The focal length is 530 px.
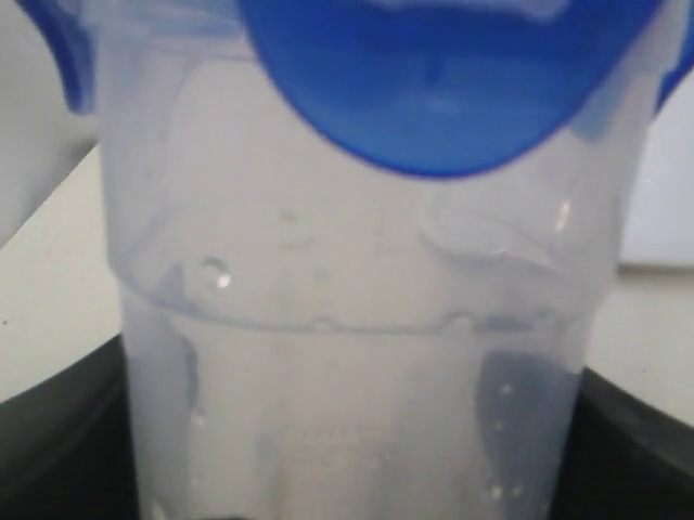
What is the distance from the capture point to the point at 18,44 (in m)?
0.36

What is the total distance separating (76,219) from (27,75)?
4.08 inches

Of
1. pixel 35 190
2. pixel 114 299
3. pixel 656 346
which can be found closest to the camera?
pixel 656 346

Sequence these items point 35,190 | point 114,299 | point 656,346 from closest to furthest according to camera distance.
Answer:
point 656,346 < point 114,299 < point 35,190

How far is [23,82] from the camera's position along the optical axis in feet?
1.20

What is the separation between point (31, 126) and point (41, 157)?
0.076ft

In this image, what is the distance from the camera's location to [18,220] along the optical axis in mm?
384

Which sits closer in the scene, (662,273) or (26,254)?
(662,273)

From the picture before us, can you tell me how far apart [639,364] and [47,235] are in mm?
358

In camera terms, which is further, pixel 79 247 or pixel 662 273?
pixel 79 247

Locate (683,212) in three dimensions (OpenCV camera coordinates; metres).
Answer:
(0.144, -0.010, 0.230)

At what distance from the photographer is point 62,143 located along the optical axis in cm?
39.9

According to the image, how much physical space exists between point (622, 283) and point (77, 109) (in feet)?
1.25

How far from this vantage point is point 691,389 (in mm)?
188

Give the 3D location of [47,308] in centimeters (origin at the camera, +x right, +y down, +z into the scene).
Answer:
(-17.9, 4.4, 32.4)

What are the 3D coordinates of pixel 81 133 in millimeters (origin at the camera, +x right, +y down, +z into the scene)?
(-200, -78, 411)

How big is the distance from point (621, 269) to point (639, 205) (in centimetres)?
3.6

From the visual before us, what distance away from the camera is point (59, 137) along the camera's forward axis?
1.300 feet

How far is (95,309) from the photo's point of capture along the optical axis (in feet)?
1.02

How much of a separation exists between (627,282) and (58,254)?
1.083 feet

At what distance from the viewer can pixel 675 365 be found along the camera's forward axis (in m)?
0.19

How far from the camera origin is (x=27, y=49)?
1.193 feet
